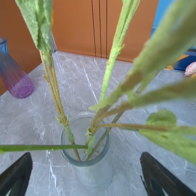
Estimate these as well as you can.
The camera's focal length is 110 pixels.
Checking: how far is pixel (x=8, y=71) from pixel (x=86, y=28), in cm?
Roughly 43.6 cm
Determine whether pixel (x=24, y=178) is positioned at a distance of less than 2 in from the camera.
No
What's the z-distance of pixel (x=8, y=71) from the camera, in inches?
Roughly 15.1 in
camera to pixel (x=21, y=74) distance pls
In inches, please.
Roughly 17.0 in
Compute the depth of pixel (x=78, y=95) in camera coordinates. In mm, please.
Roughly 463 mm
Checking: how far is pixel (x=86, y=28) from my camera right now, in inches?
Roughly 23.4 in
